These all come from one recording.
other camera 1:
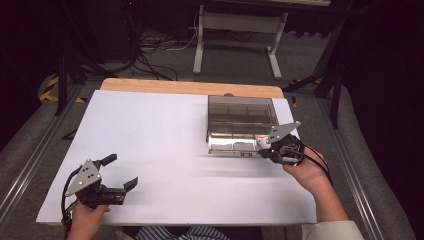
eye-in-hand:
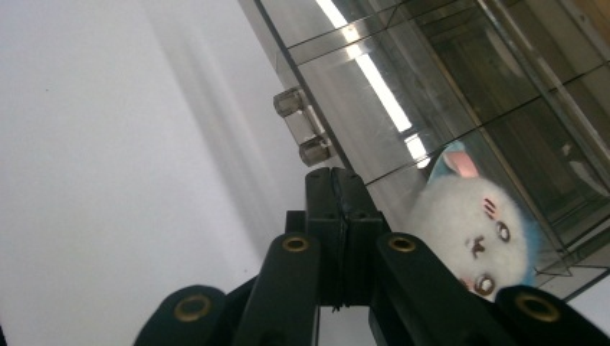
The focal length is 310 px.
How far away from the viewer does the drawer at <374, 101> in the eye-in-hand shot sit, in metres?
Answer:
Approx. 0.237 meters
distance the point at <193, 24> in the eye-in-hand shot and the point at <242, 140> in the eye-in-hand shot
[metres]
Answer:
Approx. 0.099 meters
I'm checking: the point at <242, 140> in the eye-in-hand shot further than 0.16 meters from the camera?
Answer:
Yep
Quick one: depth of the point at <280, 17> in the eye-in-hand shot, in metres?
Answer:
Approx. 0.245 meters
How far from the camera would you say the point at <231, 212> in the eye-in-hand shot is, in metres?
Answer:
Approx. 0.200 meters
